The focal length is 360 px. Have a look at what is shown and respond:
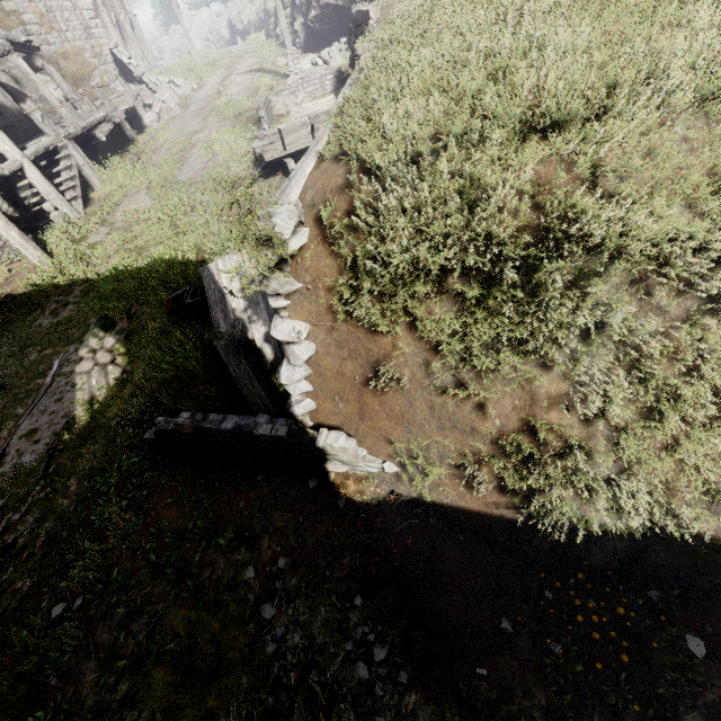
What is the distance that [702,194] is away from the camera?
2428mm

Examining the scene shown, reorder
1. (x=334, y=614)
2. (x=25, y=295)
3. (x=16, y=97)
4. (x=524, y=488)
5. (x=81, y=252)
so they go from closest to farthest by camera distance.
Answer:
(x=524, y=488)
(x=334, y=614)
(x=25, y=295)
(x=81, y=252)
(x=16, y=97)

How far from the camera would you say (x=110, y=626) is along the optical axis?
4.13 m

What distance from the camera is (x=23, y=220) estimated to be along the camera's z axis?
12133 mm

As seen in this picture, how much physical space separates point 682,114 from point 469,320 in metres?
1.96

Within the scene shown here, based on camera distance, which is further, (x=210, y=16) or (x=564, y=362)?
(x=210, y=16)

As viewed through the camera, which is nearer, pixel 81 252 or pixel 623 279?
pixel 623 279

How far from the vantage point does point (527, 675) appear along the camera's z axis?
3158 mm

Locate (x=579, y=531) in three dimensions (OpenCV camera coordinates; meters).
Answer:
(2.04, 1.59, 3.36)

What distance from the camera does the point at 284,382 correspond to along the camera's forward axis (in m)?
3.97

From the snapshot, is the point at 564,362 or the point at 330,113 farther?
the point at 330,113

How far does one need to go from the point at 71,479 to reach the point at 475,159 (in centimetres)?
677

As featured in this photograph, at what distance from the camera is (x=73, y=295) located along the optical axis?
883 cm

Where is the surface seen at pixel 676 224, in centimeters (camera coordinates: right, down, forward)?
(210, -90, 240)

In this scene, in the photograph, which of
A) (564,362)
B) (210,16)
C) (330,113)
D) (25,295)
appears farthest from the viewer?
(210,16)

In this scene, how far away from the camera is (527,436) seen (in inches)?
131

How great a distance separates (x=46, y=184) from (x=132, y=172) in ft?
10.5

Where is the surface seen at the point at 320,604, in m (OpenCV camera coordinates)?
(-0.43, 2.60, 3.85)

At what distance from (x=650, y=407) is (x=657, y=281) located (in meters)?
1.01

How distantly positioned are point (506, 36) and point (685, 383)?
318cm

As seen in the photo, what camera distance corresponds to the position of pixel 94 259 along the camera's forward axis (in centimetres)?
946

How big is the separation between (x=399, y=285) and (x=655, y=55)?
2.30 m

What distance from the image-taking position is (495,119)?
2.71 m
